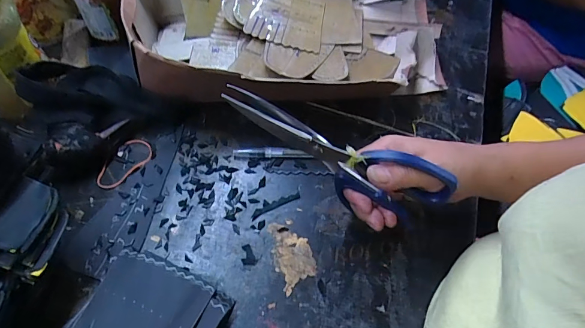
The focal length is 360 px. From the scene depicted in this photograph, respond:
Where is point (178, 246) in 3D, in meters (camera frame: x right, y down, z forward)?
(-0.104, 0.076, 0.330)

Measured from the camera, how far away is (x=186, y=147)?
0.39 m

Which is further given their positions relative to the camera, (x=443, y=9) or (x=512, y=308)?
(x=443, y=9)

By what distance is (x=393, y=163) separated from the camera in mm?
269

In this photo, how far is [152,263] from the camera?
30.6 centimetres

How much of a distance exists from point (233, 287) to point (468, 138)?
0.30 m

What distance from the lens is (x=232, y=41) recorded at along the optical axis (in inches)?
16.96

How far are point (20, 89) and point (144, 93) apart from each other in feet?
0.36

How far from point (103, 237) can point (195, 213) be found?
83 millimetres

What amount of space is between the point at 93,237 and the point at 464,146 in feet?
1.11

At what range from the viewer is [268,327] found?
11.74 inches

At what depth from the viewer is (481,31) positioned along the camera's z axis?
1.641ft

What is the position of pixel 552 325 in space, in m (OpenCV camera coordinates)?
(0.130, 0.081, 0.180)

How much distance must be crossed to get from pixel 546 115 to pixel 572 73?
0.14 metres

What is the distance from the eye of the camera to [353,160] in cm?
27.8

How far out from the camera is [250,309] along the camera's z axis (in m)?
0.30

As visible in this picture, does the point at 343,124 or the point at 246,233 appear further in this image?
the point at 343,124

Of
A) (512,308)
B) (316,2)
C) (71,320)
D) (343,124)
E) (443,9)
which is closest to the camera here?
(512,308)

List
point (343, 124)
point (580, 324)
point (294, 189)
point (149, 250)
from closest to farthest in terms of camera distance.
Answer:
point (580, 324), point (149, 250), point (294, 189), point (343, 124)

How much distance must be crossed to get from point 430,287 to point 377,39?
0.30m

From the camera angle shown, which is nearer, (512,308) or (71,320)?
(512,308)

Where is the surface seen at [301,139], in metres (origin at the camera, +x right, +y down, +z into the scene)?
(0.007, -0.019, 0.281)

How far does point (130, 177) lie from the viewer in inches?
14.28
